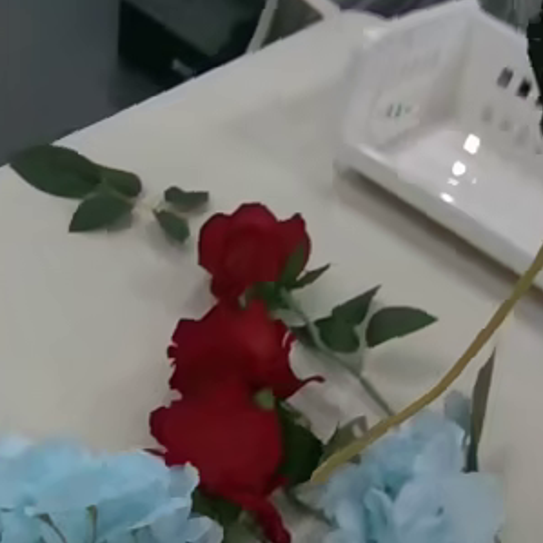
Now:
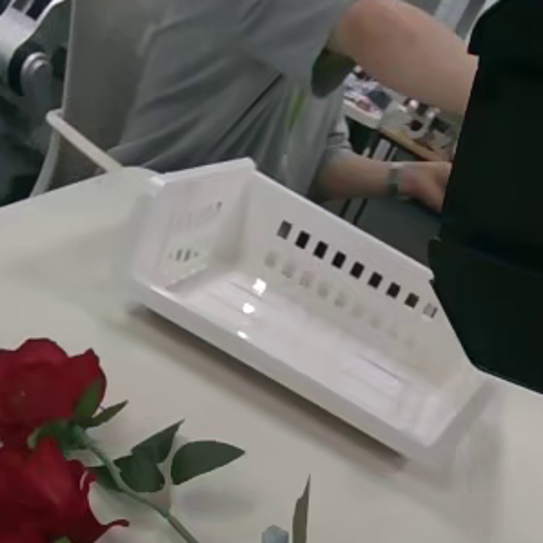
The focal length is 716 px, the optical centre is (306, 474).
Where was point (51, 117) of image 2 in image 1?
out of view
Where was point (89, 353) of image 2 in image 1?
[297, 217]
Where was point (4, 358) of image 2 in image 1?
[221, 222]
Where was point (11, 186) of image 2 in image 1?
[232, 34]
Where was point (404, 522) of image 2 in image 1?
out of view
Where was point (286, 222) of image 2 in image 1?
[507, 69]
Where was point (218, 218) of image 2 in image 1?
[434, 69]
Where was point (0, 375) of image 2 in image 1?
[218, 237]
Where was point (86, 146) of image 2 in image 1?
out of view
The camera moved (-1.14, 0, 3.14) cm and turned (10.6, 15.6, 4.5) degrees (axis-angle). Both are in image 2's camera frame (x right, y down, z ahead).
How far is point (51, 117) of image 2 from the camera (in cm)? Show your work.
Match in image 1: out of view, so can't triangulate
Depth ≈ 125.1 cm
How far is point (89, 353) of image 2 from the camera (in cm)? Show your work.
Match in image 1: (297, 217)
Lens distortion: small
Corrected for the turn = (297, 217) rotated by (-10.6, -15.6, -4.5) degrees = (86, 361)
Shift in y = 361 - 353 = 8 px, too small to triangulate
Depth ≈ 48.3 cm
